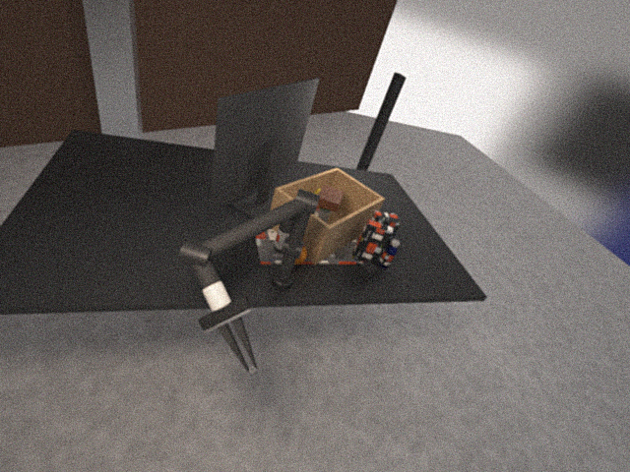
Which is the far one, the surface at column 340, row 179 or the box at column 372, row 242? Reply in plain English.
The more distant is the surface at column 340, row 179.
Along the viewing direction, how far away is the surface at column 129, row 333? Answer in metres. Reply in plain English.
1.62 m from the camera.
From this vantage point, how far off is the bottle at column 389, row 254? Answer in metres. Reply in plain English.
I'd estimate 1.18 m.
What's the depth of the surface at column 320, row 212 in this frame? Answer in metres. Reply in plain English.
It's 1.28 m away.
